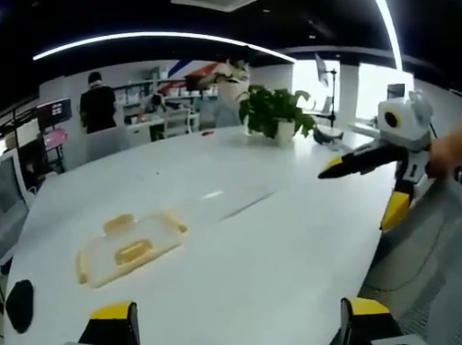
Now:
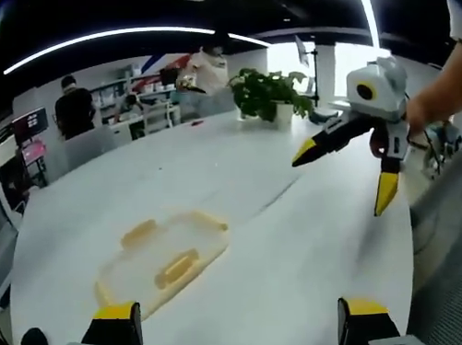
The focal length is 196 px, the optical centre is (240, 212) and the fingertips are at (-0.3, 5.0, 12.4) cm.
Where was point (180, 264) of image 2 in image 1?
[135, 249]
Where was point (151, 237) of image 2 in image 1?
[128, 227]
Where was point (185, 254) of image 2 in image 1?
[140, 242]
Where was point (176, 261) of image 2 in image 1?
[132, 246]
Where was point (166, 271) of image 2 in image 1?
[122, 252]
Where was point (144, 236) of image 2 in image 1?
[122, 225]
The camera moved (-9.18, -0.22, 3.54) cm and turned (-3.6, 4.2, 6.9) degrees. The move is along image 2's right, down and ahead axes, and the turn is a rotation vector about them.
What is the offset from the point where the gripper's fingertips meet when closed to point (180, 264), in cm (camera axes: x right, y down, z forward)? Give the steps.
In image 1: (135, 249)
Lens distortion: too large to triangulate
Estimated depth ~ 19.5 cm
Right of the camera ~ -6.4 cm
Down from the camera ~ 5.5 cm
Offset = (right, down, depth) - fingertips = (-6.4, 5.5, 19.5) - (-0.3, 5.0, 12.4) = (-6.1, 0.5, 7.1) cm
Is that point where the fingertips would close? no
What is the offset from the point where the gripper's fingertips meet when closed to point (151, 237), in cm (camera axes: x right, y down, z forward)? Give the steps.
In image 1: (128, 227)
Lens distortion: too large to triangulate
Estimated depth ~ 26.6 cm
Right of the camera ~ -13.1 cm
Down from the camera ~ 3.8 cm
Offset = (right, down, depth) - fingertips = (-13.1, 3.8, 26.6) - (-0.3, 5.0, 12.4) = (-12.8, -1.2, 14.2) cm
Is that point where the fingertips would close? no
